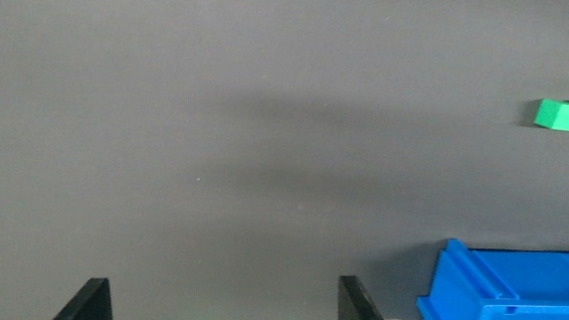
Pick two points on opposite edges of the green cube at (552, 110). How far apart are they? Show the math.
Real size: about 3.7 cm
Edges: (551, 128), (554, 101)
Size in the image = sqrt((554 - 551)^2 + (128 - 101)^2) = 27 px
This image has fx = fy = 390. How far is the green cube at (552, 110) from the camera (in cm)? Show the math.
Depth = focal length * real size / size in the image = 390 * 3.7 / 27 = 53.4 cm
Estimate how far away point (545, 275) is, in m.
0.569
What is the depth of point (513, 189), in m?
0.595
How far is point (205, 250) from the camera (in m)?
0.622
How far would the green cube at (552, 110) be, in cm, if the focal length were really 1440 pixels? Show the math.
Depth = focal length * real size / size in the image = 1440 * 3.7 / 27 = 197.3 cm
